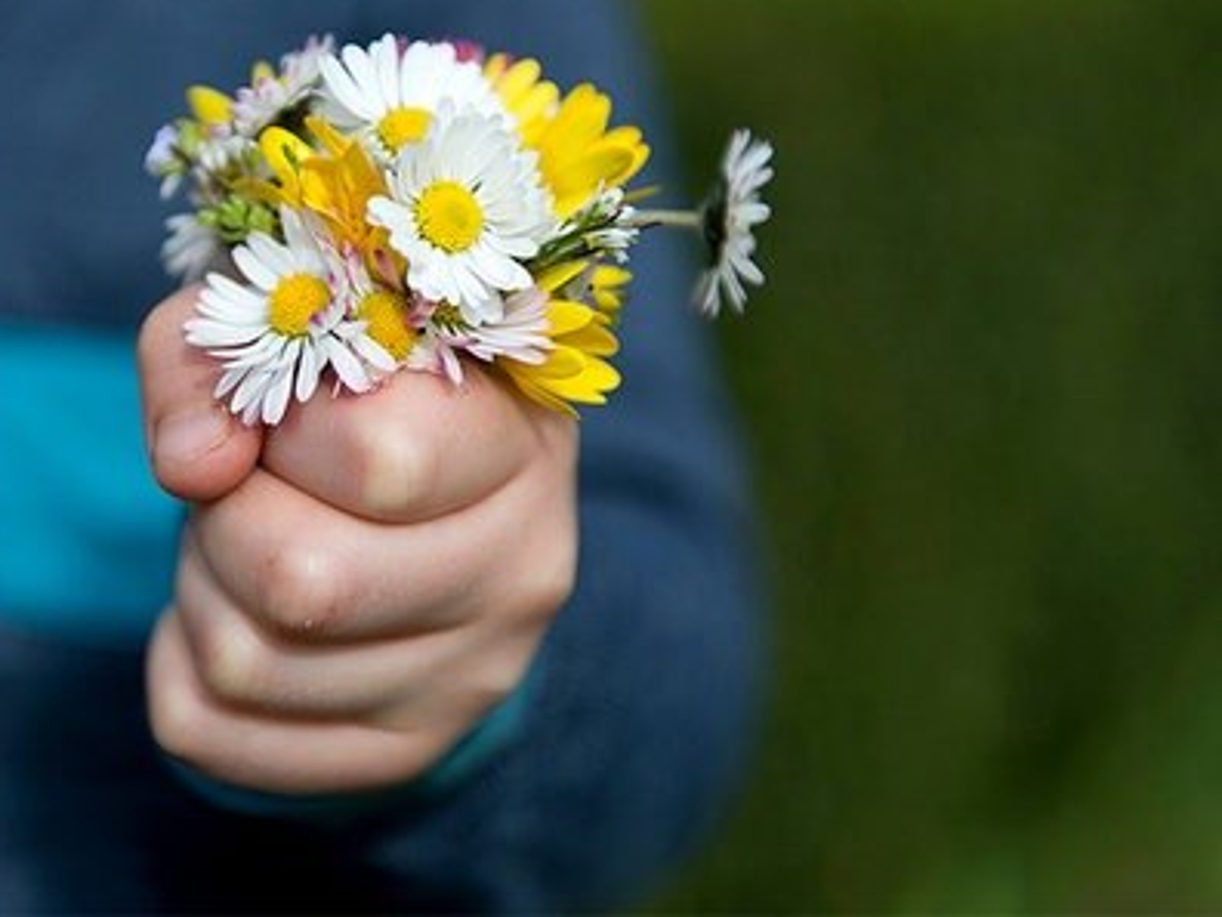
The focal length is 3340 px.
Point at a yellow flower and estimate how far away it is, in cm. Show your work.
Location: (566, 134)
Opposite edges: (492, 57), (624, 183)
Apparent size = √((624 - 492)² + (183 - 57)²) = 182 px
True size ≈ 2.5 cm
Distance from the camera = focal length × true size / apparent size = 3340 × 2.5 / 182 = 45.9 cm
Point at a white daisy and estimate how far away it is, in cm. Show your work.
Location: (467, 214)
Opposite edges: (458, 115), (473, 322)
Apparent size = √((473 - 458)² + (322 - 115)²) = 208 px
True size ≈ 2.8 cm
Distance from the camera = focal length × true size / apparent size = 3340 × 2.8 / 208 = 45.0 cm
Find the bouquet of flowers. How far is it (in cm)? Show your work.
Location: (424, 226)
Opposite edges: (171, 220), (769, 214)
Apparent size = √((769 - 171)² + (220 - 214)²) = 598 px
True size ≈ 8.1 cm
Distance from the camera = focal length × true size / apparent size = 3340 × 8.1 / 598 = 45.2 cm
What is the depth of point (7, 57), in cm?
68.3
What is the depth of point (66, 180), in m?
0.680
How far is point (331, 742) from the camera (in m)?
0.514
